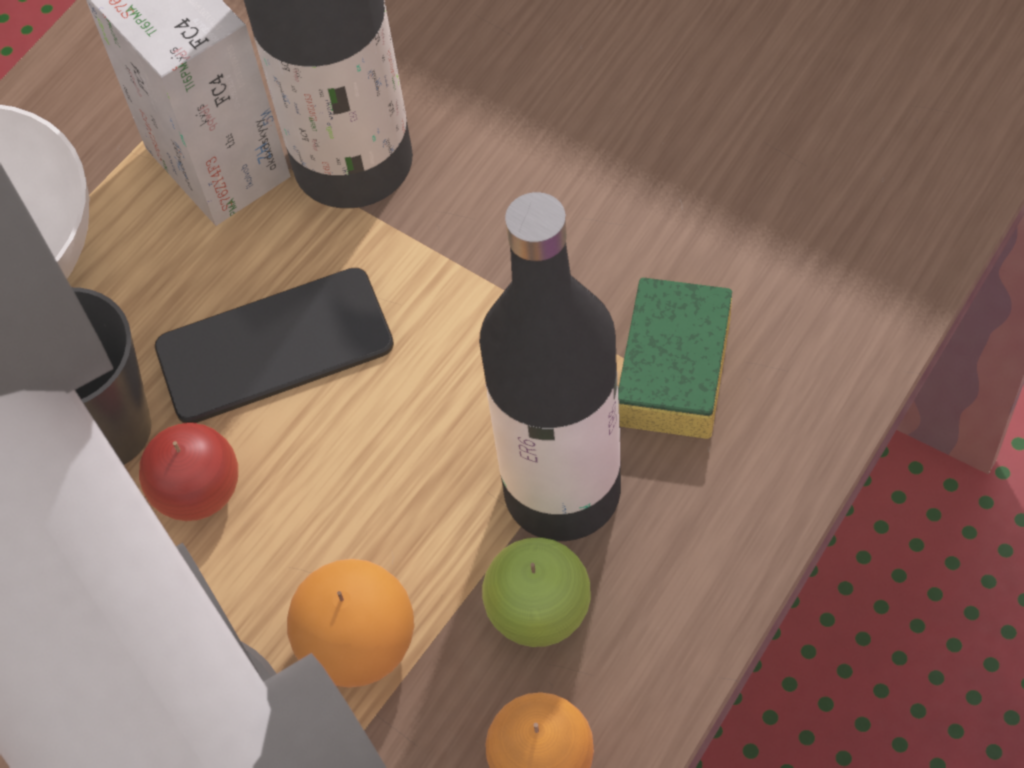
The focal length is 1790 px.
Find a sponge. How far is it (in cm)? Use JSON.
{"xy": [674, 357], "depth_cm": 115.2}
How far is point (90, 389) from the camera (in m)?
1.203
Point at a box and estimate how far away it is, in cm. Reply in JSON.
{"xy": [195, 97], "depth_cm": 116.7}
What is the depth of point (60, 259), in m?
1.179
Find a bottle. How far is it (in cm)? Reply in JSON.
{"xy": [551, 383], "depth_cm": 96.7}
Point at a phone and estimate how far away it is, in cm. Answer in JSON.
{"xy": [273, 345], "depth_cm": 121.1}
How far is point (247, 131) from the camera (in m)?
1.225
